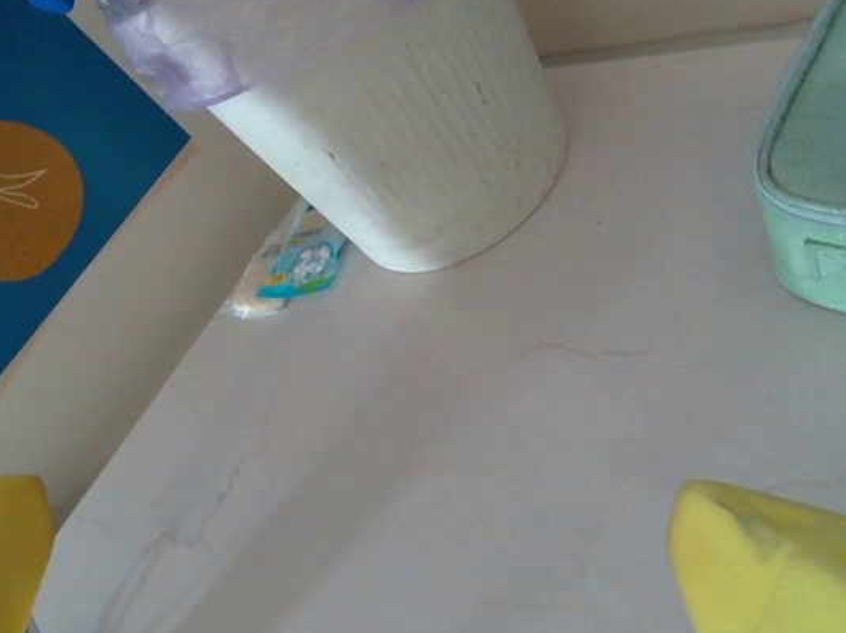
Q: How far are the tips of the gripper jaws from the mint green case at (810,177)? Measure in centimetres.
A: 29.7 cm
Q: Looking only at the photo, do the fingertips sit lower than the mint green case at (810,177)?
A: yes
